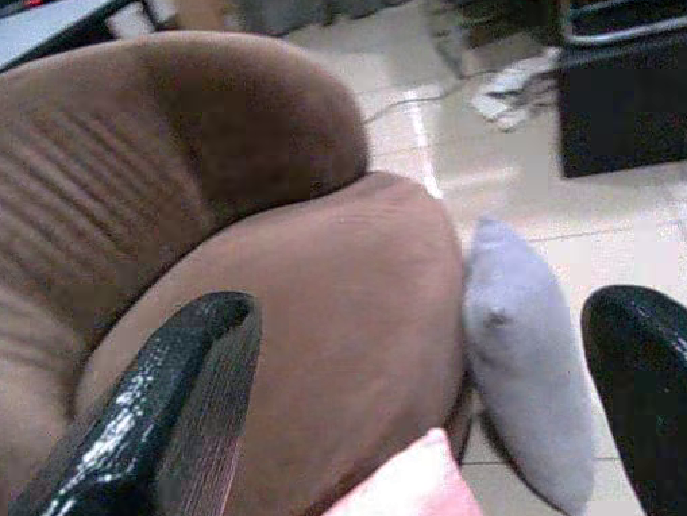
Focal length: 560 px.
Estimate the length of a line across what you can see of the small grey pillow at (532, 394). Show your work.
True size ≈ 43.8 cm
Edge pixels: (493, 221), (559, 508)
Size in the image = sqrt((559 - 493)^2 + (508 - 221)^2) = 294 px
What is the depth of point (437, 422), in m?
0.699
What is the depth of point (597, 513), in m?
0.808
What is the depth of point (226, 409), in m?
0.082
